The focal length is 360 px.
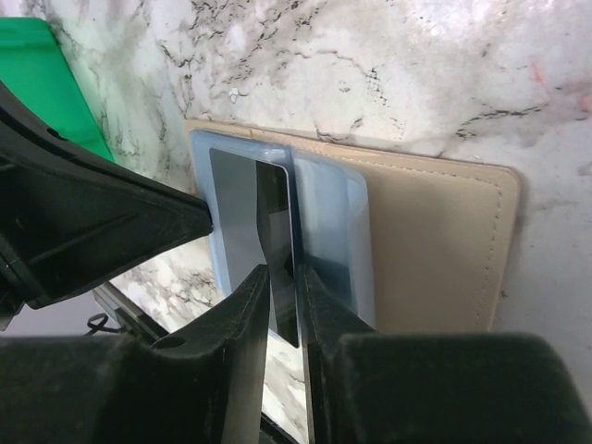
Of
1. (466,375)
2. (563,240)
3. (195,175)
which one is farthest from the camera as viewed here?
(195,175)

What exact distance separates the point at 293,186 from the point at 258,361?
2.42 inches

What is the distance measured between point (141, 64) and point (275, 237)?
141 millimetres

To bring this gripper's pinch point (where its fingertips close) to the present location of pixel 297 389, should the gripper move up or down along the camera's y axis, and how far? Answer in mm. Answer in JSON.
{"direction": "down", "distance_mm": 77}

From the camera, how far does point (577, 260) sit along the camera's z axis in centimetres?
8.2

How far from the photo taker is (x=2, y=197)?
0.476ft

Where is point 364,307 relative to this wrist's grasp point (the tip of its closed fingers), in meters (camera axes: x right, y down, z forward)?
(0.030, 0.010, -0.020)

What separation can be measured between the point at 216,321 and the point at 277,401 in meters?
0.178

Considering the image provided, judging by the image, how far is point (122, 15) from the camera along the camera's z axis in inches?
8.05

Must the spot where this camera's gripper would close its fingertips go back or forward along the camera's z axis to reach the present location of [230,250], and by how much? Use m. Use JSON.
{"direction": "forward", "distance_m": 0.038}

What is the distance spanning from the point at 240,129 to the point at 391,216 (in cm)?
8.0

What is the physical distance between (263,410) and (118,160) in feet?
0.749

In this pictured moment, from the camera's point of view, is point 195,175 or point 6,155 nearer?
point 6,155

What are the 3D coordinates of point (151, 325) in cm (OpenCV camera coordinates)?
(-18.6, 12.8, 45.7)

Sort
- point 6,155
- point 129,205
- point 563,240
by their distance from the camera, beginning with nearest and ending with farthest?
point 563,240
point 6,155
point 129,205

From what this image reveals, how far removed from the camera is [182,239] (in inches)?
7.27

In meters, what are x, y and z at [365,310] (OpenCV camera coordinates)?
(0.024, 0.031, 0.129)

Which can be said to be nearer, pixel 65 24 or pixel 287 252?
pixel 287 252

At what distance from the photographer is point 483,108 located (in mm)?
85

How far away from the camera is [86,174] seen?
15.5 cm

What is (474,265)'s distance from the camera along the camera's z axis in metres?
0.101

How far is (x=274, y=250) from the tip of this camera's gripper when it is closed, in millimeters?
10

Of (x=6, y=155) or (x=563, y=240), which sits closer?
(x=563, y=240)

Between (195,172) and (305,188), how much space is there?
0.282 ft

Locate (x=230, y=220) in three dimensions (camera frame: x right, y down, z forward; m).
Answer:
(-0.033, -0.002, 0.177)

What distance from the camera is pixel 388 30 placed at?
9.5 cm

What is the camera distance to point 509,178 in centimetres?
8.6
